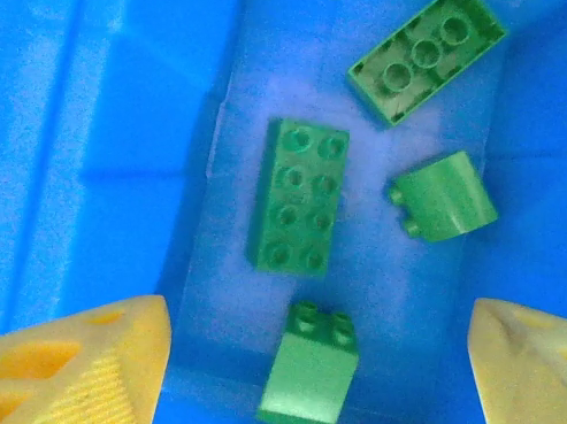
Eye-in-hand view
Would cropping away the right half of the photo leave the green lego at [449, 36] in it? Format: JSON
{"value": "no"}
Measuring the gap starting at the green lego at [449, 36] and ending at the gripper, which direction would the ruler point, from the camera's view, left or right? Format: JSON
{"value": "left"}
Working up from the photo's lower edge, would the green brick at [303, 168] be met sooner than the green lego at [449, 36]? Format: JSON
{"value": "yes"}
